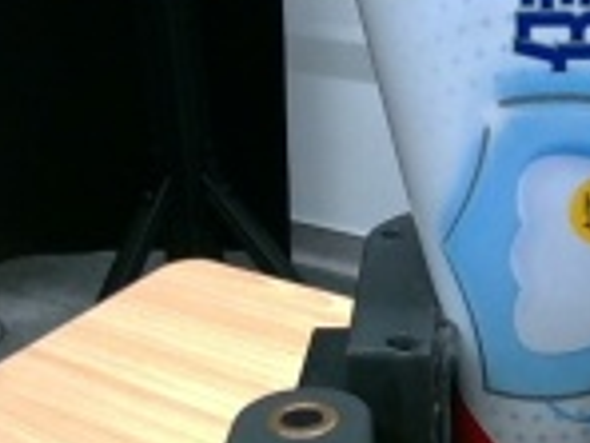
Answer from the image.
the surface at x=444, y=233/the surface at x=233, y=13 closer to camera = surface at x=444, y=233
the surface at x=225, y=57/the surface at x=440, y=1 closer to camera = surface at x=440, y=1
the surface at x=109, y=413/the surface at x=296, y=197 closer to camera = surface at x=109, y=413
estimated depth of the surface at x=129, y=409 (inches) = 18.6
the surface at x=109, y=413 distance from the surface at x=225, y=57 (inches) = 44.3
